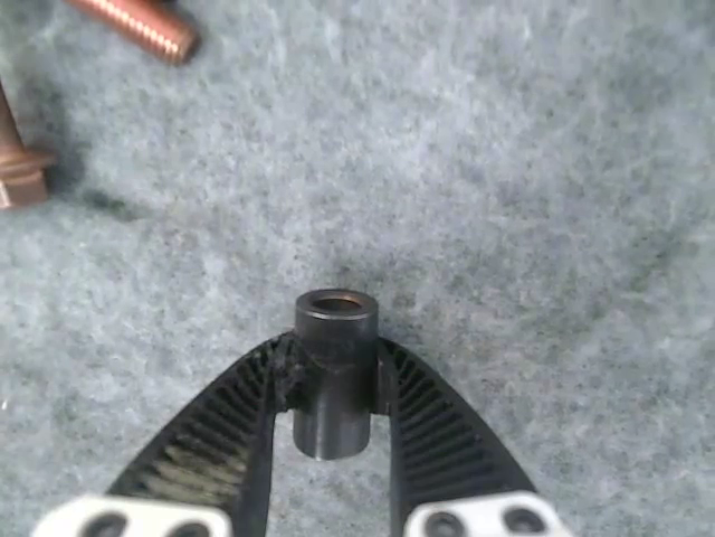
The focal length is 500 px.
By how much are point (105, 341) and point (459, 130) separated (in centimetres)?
10.2

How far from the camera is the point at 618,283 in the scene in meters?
0.129

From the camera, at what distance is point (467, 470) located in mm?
86

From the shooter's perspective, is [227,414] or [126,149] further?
[126,149]

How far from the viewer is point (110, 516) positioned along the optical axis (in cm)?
7.2

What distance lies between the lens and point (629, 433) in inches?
5.46

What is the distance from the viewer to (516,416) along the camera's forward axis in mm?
136

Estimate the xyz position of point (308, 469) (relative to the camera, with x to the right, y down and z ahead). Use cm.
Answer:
(-1.6, 5.4, 13.7)

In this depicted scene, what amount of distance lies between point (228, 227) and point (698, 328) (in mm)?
124

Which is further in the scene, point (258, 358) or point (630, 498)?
point (630, 498)

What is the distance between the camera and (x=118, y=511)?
0.072m

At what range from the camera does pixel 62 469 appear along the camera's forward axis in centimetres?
13.4

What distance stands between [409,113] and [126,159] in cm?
6.7

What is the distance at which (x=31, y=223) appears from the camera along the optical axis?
4.69 inches

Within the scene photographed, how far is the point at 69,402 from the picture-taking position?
0.425 ft

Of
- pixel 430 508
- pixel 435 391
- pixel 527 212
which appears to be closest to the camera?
pixel 430 508

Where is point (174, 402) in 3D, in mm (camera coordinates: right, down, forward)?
(-50, 34, 131)

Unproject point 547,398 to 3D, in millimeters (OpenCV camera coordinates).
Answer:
(48, 35, 135)

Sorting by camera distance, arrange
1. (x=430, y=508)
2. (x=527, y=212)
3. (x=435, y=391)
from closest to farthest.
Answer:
(x=430, y=508), (x=435, y=391), (x=527, y=212)

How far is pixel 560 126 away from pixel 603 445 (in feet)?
0.284

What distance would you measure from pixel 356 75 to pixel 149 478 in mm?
91

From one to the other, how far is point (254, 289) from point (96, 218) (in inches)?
1.57

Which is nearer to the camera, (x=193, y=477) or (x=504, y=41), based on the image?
(x=193, y=477)
